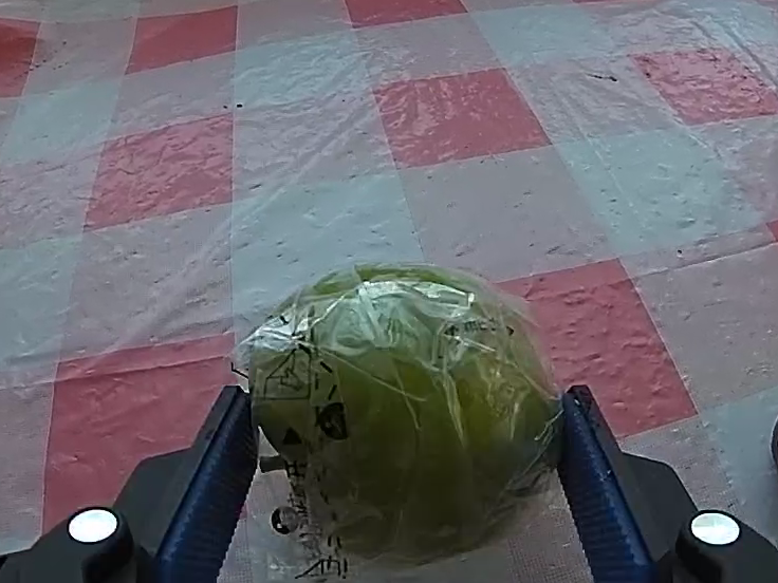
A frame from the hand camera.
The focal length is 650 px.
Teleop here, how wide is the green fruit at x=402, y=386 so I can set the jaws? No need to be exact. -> Roughly 5 centimeters.
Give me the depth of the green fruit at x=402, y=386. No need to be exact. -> The depth is 10 centimeters.
